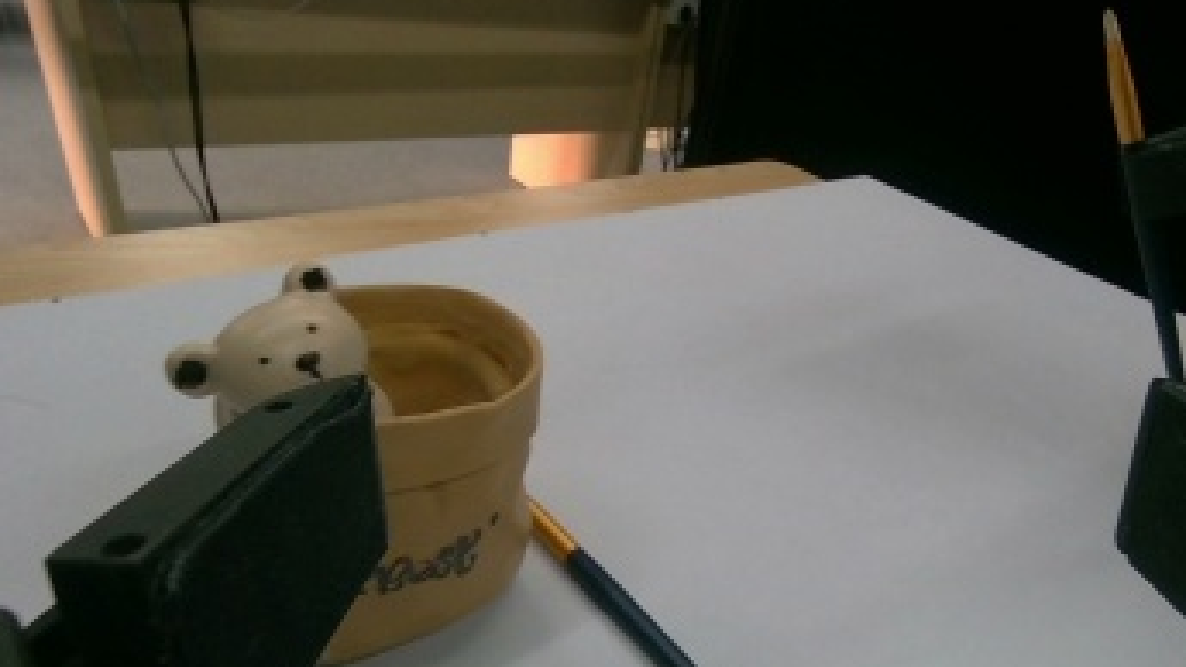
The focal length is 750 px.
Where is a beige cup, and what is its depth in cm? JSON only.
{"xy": [452, 345], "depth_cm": 21.8}
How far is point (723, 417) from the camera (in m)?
0.318
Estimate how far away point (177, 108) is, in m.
1.260
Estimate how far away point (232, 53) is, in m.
1.268
